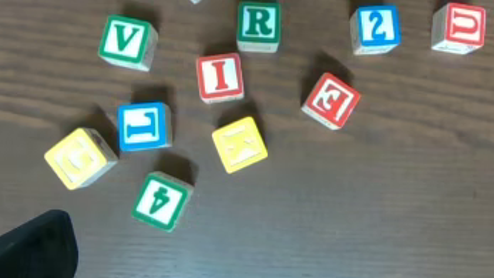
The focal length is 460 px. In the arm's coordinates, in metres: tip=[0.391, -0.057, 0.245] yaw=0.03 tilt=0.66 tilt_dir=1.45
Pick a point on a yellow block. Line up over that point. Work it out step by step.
Yellow block: pixel (238, 139)
Spot straight below the gripper: (253, 184)
Gap right in the image ≈ -0.012 m
Gap up in the image ≈ 0.032 m
Image right, in the arm's axes = (cos(yaw), sin(yaw)) = (cos(0.03), sin(0.03)) = (1.000, 0.030)
Image up, in the arm's axes = (-sin(yaw), cos(yaw)) = (-0.030, 1.000)
Move = gap right · image right + gap up · image up = -0.012 · (1.000, 0.030) + 0.032 · (-0.030, 1.000) = (-0.013, 0.032) m
Goal = tip + move = (0.391, -0.057) + (-0.013, 0.032) = (0.378, -0.025) m
Length of the move = √((-0.013)² + 0.032²) = 0.035 m
Lined up before moving (within 0.02 m)? 0.035 ≥ 0.02, so no
